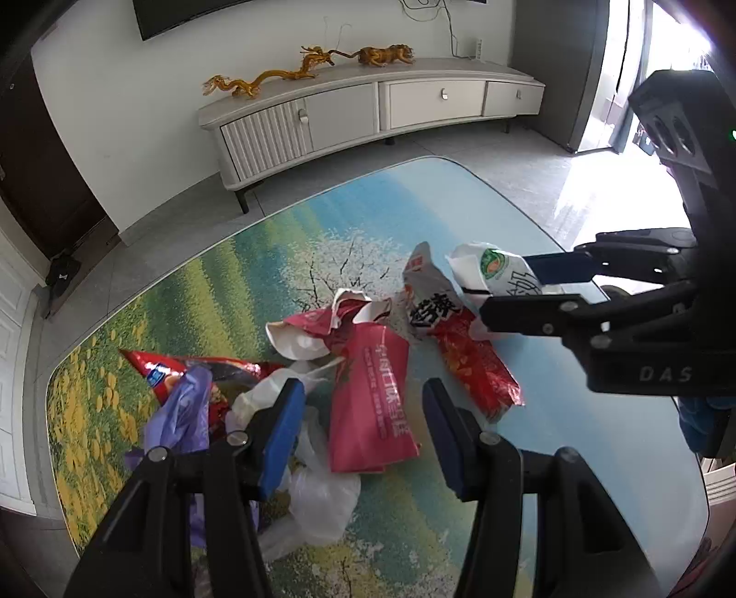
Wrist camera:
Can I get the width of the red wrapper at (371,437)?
34 millimetres
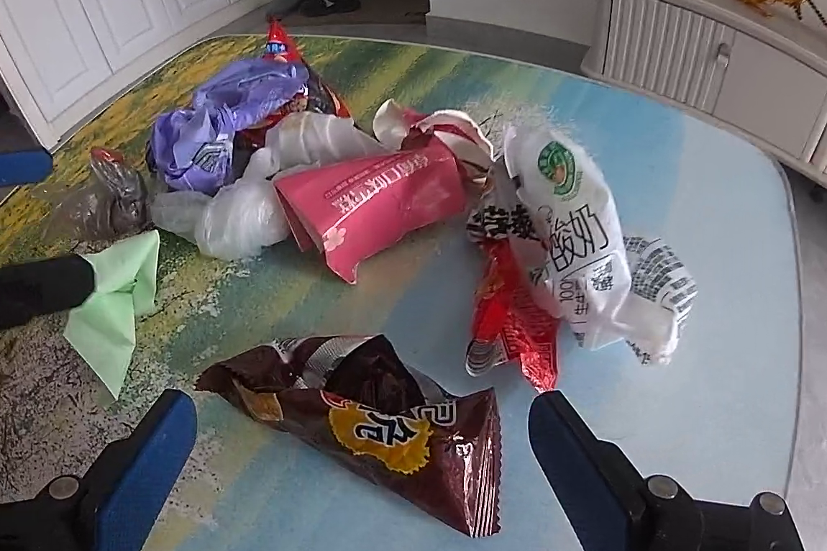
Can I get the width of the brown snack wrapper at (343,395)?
39 millimetres
